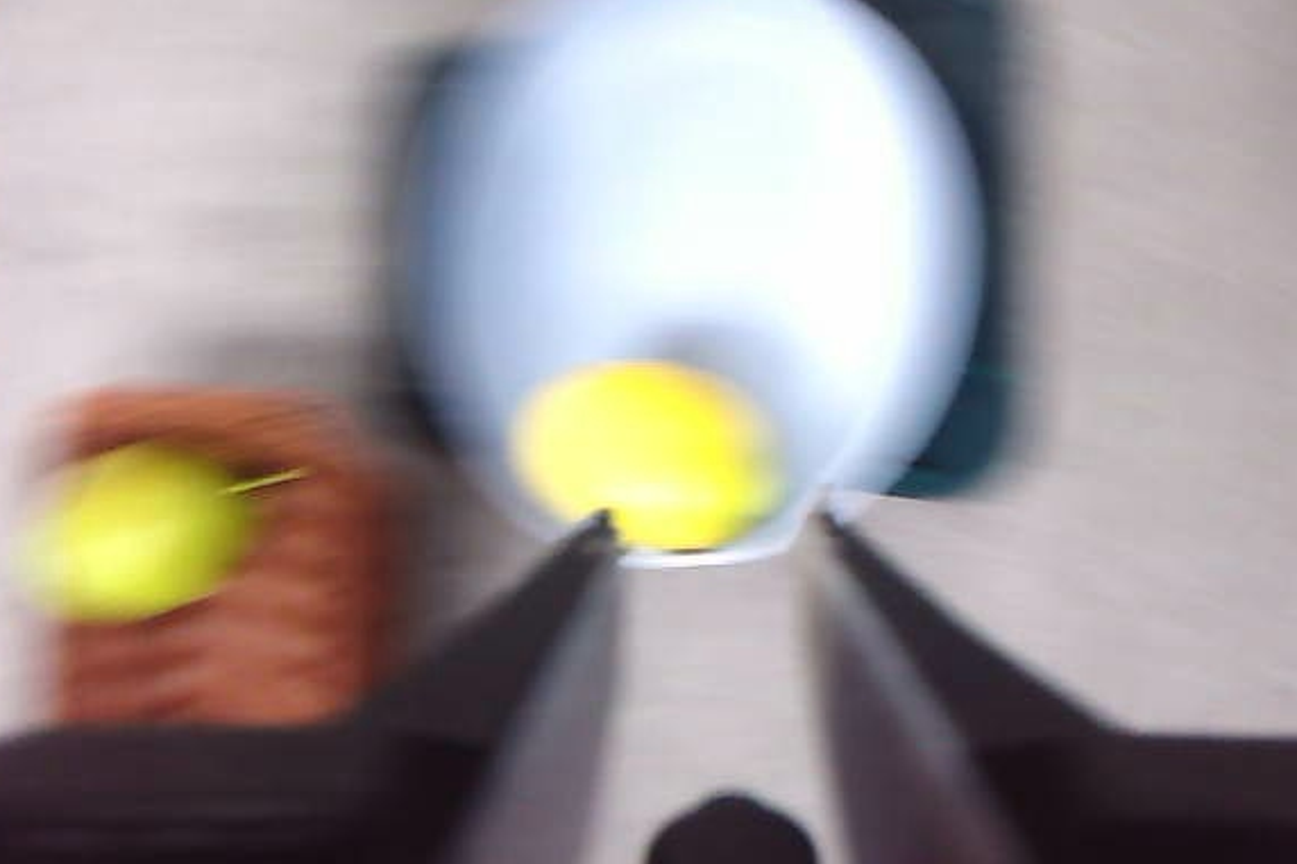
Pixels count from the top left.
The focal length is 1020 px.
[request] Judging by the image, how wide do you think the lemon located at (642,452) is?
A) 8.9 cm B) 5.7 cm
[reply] B
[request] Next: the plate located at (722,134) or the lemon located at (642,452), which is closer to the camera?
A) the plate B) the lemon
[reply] B
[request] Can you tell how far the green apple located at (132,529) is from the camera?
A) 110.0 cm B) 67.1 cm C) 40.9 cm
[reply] C
